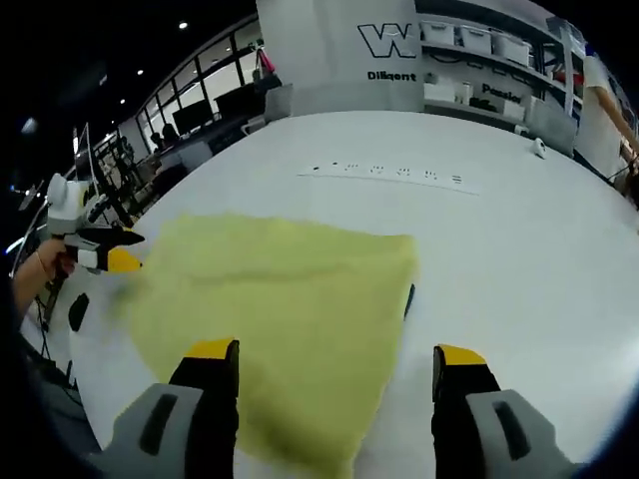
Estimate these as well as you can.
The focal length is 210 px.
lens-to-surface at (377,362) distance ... 113 millimetres.
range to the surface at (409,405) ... 98 millimetres.
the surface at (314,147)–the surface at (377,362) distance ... 443 millimetres.
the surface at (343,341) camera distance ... 128 millimetres.
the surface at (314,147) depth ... 431 millimetres.
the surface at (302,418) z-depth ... 98 millimetres.
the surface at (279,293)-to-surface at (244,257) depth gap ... 37 millimetres.
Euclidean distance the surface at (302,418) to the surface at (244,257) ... 159 millimetres.
